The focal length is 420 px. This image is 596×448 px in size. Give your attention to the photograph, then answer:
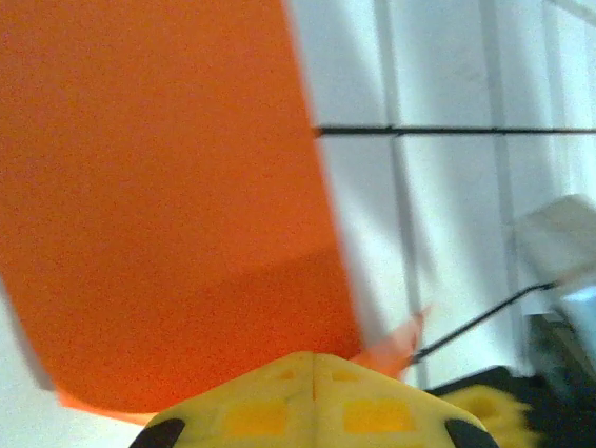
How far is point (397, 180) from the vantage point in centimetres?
17.9

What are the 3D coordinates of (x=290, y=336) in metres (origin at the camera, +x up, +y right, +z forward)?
(-0.038, -0.003, 0.139)

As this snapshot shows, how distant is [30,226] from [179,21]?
0.221 feet

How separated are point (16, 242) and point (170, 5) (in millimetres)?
74

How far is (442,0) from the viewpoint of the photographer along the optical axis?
20.6 cm

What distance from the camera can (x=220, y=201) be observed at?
124 mm

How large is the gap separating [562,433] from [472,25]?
199 millimetres

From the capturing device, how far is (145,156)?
0.110 m

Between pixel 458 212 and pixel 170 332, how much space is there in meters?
0.156

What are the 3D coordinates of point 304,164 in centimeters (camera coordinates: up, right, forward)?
(2.0, 0.2, 14.5)

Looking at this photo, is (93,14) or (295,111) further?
(295,111)

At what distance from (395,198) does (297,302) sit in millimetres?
67

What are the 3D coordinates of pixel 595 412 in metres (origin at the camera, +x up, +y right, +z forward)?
(-0.061, 0.096, 0.132)

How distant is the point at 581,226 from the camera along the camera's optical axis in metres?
0.117

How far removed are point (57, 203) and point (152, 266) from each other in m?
0.027

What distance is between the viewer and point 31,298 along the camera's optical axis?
93 mm

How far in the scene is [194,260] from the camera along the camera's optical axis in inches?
4.64

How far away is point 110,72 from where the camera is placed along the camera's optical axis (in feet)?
0.343

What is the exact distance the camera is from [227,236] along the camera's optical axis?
0.125m

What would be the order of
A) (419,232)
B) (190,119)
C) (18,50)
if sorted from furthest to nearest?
(419,232), (190,119), (18,50)

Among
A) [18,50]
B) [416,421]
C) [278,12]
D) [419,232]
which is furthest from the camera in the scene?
[419,232]

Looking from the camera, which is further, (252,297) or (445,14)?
(445,14)

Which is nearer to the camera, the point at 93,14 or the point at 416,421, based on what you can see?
the point at 416,421
